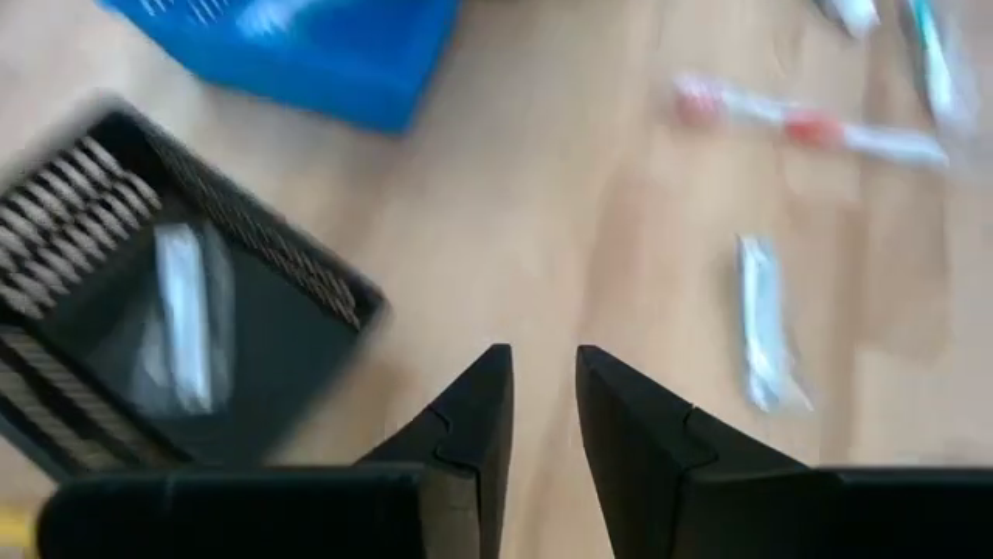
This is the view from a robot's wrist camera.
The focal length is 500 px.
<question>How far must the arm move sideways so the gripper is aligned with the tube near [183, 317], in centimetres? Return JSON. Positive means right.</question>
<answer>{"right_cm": -15.1}</answer>
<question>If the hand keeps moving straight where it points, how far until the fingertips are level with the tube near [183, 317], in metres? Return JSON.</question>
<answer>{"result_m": 0.106}</answer>
